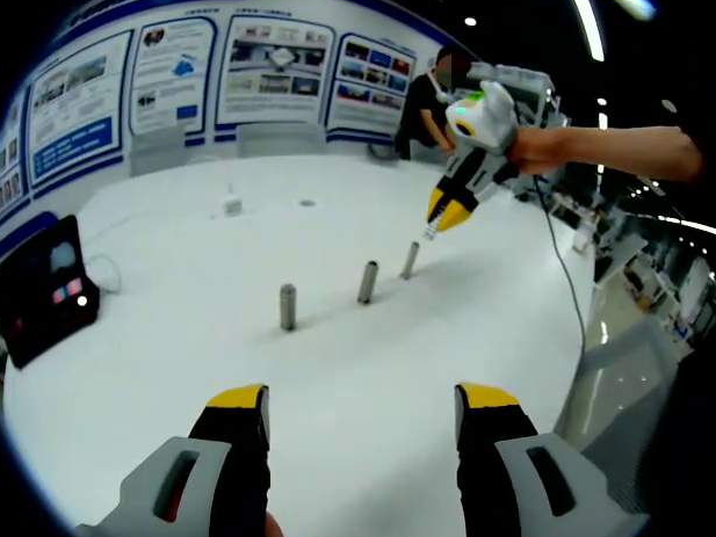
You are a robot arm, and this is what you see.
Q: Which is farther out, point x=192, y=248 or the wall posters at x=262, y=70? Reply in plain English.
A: Given point x=192, y=248 and the wall posters at x=262, y=70, the farther one from the lens is the wall posters at x=262, y=70.
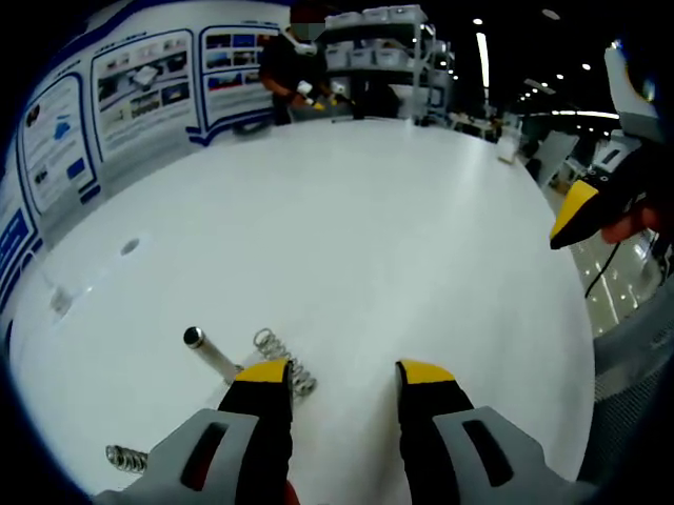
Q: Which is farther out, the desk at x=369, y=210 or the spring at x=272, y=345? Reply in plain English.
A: Given the desk at x=369, y=210 and the spring at x=272, y=345, the farther one from the lens is the desk.
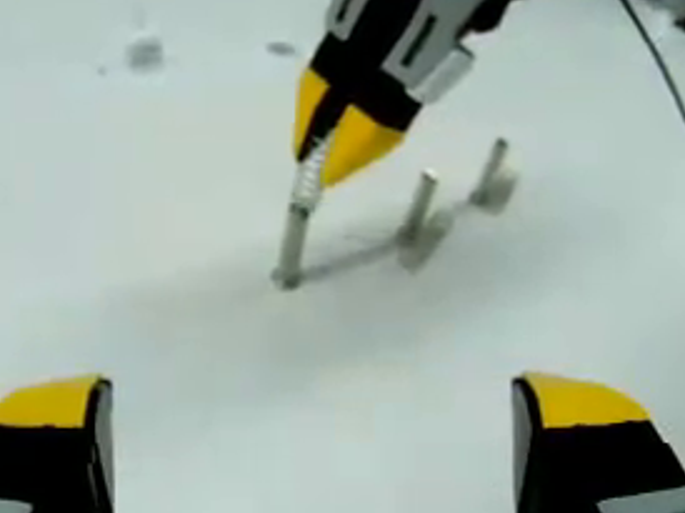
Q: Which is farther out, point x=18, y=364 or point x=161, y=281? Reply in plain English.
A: Given point x=18, y=364 and point x=161, y=281, the farther one from the lens is point x=161, y=281.
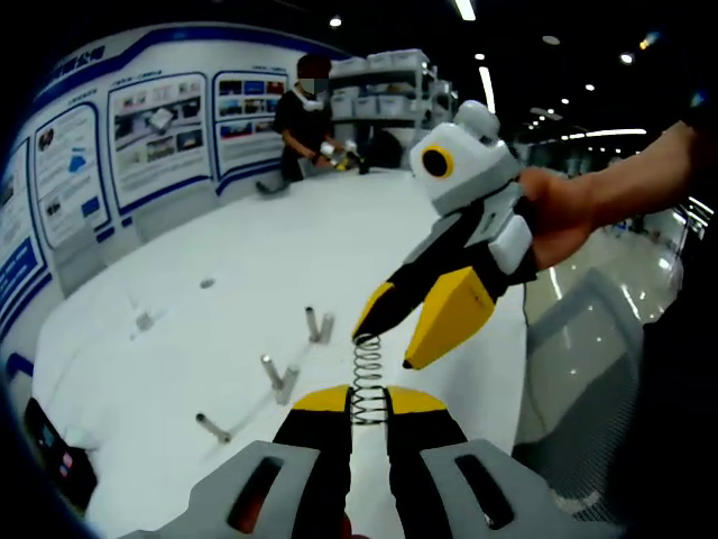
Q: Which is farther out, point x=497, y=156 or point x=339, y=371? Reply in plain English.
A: Given point x=497, y=156 and point x=339, y=371, the farther one from the lens is point x=339, y=371.
